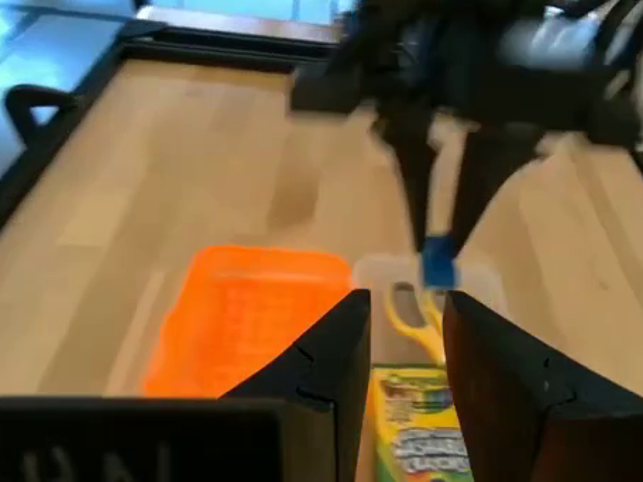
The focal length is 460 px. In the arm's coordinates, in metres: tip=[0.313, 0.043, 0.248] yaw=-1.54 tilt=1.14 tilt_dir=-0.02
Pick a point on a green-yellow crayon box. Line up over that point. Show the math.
Green-yellow crayon box: at (420, 447)
Spot straight below the gripper: below the image
Offset right in the image ≈ 0.048 m
Offset up in the image ≈ 0.048 m
Image right, in the arm's axes = (cos(yaw), sin(yaw)) = (cos(-1.54), sin(-1.54)) = (0.031, -1.000)
Image up, in the arm's axes = (-sin(yaw), cos(yaw)) = (1.000, 0.031)
Move = offset right · image right + offset up · image up = 0.048 · (0.031, -1.000) + 0.048 · (1.000, 0.031) = (0.049, -0.047) m
Target = tip + move = (0.313, 0.043) + (0.049, -0.047) = (0.362, -0.004) m
Length of the move = √(0.049² + (-0.047)²) = 0.068 m
Lined up to begin with (within 0.02 m)? 0.068 ≥ 0.02, so no
